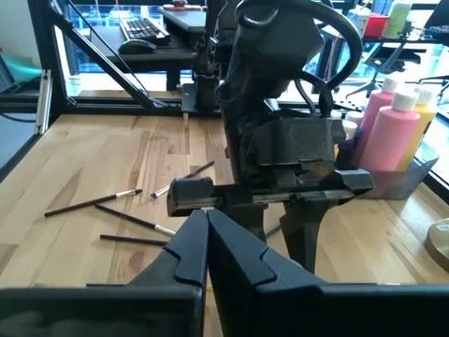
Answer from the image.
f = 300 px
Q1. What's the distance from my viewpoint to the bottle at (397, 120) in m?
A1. 0.420 meters

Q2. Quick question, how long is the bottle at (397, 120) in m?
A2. 0.117 meters

